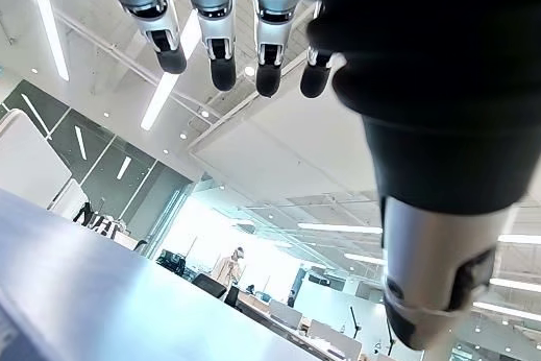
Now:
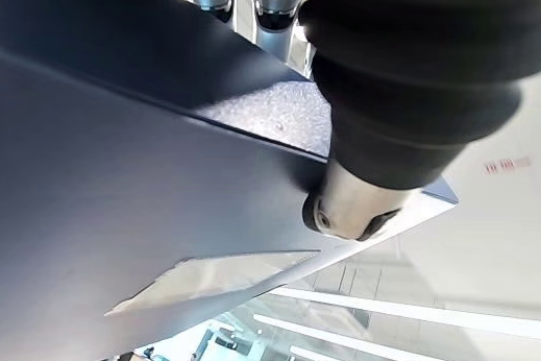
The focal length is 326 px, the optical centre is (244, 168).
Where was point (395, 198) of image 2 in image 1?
moved
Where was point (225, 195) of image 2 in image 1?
hidden
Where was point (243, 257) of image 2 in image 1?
hidden
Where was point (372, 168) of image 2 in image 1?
on the gripper
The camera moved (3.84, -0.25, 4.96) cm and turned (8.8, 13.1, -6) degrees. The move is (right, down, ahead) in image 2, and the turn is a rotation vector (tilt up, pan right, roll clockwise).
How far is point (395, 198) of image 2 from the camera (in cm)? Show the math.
In image 1: it moved, so can't triangulate
Depth by eye ≈ 8.8 cm
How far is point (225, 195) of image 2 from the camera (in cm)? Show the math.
In image 1: hidden, so can't triangulate
Depth by eye ≈ 10.1 cm
